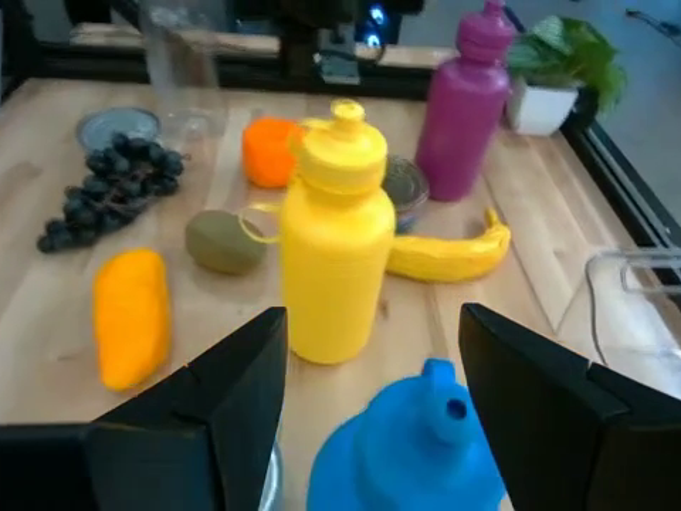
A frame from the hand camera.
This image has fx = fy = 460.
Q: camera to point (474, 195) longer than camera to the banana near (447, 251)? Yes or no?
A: yes
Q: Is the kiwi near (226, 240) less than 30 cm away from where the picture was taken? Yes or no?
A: no
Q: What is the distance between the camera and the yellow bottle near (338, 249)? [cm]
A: around 26.5 cm
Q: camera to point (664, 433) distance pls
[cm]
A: around 4.9 cm
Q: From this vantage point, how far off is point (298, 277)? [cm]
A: around 29.2 cm
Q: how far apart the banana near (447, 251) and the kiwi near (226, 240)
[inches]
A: around 7.4 in
